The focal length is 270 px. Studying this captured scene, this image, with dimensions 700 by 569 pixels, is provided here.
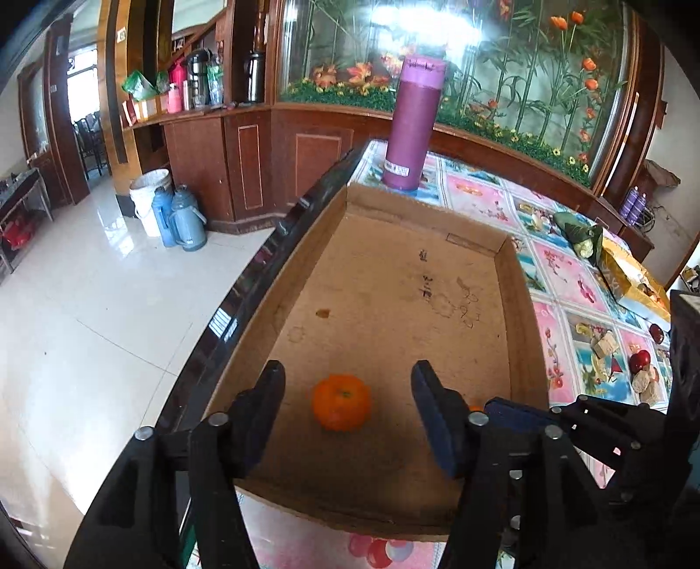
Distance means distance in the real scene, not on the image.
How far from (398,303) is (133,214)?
7.249 feet

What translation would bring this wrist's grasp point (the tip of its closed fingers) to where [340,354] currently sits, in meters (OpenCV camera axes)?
(-0.006, 0.008, 0.060)

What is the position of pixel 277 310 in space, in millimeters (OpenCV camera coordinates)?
(-52, 12, 190)

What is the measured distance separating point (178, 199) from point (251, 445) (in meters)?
1.471

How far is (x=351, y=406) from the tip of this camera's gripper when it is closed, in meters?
0.028

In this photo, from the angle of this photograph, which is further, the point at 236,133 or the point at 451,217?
the point at 236,133

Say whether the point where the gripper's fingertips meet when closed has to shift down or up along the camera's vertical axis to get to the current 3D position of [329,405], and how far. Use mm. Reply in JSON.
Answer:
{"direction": "down", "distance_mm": 25}

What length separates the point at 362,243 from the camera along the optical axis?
0.279 meters

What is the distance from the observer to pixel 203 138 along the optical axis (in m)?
1.026

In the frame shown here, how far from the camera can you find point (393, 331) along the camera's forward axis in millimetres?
209

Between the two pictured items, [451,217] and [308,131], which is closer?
[451,217]

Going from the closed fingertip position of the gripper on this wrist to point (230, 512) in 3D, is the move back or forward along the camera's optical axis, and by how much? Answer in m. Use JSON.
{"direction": "back", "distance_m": 0.090}

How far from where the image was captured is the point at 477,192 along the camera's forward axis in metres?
0.439

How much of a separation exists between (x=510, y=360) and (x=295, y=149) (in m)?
1.329

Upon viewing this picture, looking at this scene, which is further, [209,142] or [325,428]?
[209,142]

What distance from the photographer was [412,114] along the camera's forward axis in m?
0.310

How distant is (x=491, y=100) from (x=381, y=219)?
119.8 cm

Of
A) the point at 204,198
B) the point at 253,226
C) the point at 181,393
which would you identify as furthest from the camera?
the point at 253,226

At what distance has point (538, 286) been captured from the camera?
282mm

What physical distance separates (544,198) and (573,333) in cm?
39.3

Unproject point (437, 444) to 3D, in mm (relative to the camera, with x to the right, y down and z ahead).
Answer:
(30, 51, 78)

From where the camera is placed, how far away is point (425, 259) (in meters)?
0.273

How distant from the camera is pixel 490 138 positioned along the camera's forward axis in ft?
3.251

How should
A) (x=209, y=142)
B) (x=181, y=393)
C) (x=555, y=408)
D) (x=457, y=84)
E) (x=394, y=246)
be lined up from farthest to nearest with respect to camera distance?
(x=209, y=142) → (x=457, y=84) → (x=394, y=246) → (x=181, y=393) → (x=555, y=408)

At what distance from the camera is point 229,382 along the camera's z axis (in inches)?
5.50

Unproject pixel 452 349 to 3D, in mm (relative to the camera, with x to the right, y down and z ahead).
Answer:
(83, 44, 203)

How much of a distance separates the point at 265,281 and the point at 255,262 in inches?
1.35
